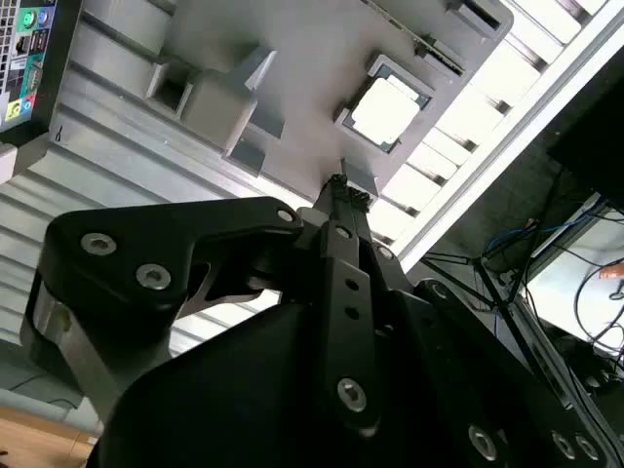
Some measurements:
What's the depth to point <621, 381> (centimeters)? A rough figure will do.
163
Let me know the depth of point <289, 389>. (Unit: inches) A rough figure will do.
3
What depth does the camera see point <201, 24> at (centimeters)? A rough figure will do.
29
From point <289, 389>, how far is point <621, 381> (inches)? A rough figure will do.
84
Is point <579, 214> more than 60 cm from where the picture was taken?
yes
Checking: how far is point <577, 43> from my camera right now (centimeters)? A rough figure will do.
29
